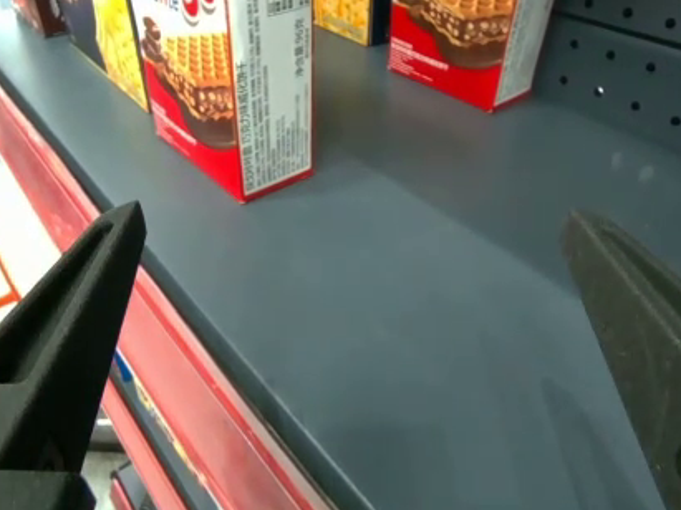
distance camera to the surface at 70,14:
39.1 cm
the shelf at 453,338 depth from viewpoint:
21.5 cm
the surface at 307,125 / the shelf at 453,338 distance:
13.0 cm
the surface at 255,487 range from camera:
18.0 cm
